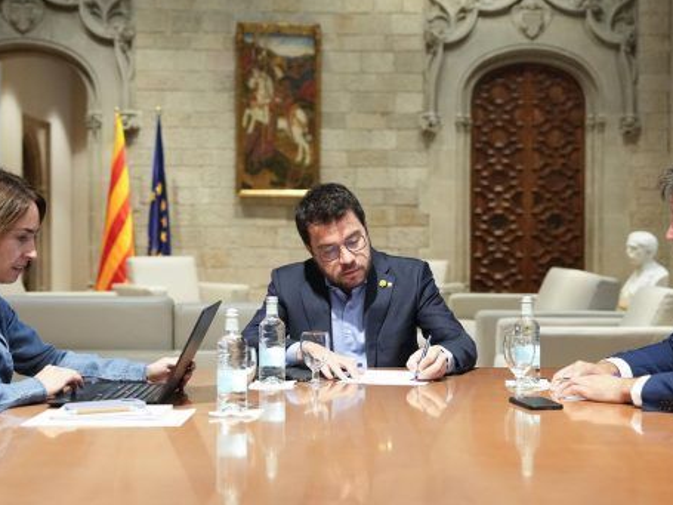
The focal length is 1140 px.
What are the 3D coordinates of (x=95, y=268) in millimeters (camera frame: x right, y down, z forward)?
(-2460, 166, 11699)

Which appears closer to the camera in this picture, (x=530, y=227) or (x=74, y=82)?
(x=530, y=227)

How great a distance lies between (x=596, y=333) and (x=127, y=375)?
3027 mm

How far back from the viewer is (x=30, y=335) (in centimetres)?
327

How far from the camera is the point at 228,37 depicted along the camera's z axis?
11307mm

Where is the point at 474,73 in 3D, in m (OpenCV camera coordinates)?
(1.38, -1.80, 11.46)

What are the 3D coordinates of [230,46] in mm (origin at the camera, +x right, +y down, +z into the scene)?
(-1054, -2035, 11308)

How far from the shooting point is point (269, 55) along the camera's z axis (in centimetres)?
1126

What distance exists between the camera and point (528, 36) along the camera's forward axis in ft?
37.3

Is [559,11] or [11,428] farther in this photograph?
[559,11]

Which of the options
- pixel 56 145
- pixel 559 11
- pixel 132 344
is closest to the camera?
pixel 132 344

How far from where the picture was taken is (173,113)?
11.3 meters

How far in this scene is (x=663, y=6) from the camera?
1129 centimetres

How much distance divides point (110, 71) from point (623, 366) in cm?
891

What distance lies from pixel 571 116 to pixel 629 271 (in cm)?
168

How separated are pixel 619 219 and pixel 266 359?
8.72 metres

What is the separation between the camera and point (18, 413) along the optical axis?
106 inches

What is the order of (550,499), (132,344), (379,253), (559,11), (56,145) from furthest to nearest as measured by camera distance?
1. (56,145)
2. (559,11)
3. (132,344)
4. (379,253)
5. (550,499)

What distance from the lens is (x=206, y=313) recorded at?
9.54ft

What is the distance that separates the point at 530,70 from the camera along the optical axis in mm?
11557

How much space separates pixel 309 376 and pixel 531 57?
28.7 ft

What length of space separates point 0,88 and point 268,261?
4.11 m
